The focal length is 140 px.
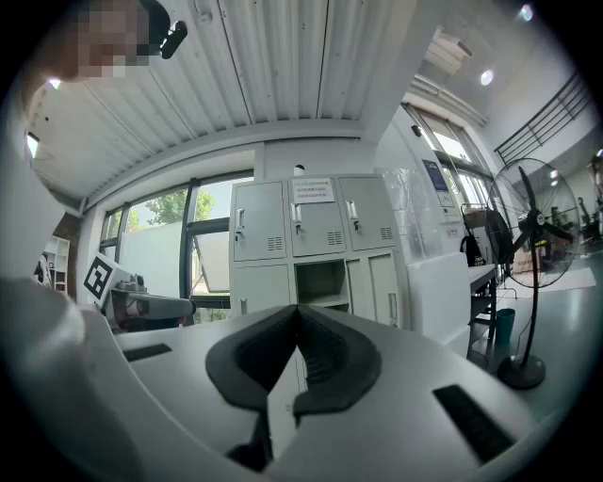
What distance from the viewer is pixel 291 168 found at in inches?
51.94

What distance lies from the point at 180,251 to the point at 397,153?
110.85 inches

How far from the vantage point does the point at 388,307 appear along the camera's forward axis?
1.464 ft

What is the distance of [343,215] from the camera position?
71.2 centimetres

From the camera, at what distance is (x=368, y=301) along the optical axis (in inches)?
20.34

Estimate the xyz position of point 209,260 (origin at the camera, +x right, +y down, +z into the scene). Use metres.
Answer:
(-1.070, 0.266, 1.505)

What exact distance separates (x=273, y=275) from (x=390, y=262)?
49.4cm

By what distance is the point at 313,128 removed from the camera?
4.263ft

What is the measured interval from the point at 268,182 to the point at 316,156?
0.867 m

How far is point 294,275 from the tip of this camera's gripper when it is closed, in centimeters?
55.6

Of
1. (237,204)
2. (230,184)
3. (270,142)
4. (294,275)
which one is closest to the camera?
(294,275)

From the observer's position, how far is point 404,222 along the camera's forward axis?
0.798 metres

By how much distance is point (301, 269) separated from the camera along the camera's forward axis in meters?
1.002

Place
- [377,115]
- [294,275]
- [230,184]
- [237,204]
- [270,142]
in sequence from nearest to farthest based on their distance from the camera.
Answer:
[294,275] < [237,204] < [377,115] < [270,142] < [230,184]

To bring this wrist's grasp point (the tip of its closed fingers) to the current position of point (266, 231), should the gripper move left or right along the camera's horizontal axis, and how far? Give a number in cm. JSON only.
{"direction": "left", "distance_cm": 16.3}

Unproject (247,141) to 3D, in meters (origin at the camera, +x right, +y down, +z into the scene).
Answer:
(-0.584, -1.061, 1.341)

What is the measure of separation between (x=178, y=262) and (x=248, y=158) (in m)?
1.497

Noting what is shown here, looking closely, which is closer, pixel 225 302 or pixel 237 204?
pixel 237 204

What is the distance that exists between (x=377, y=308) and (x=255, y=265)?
1.852 feet

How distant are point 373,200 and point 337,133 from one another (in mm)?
1133

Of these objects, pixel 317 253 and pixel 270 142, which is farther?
pixel 270 142

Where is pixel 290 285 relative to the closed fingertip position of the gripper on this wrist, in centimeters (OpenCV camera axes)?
(-3.8, 16.9, 53.2)

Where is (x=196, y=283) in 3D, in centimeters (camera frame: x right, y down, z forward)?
(-124.3, 55.2, 143.9)

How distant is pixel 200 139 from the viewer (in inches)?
49.86

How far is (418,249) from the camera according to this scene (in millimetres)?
765

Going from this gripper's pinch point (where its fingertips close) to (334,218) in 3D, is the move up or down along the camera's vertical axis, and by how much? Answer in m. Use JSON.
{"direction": "up", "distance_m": 0.149}

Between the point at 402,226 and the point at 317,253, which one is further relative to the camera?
the point at 402,226
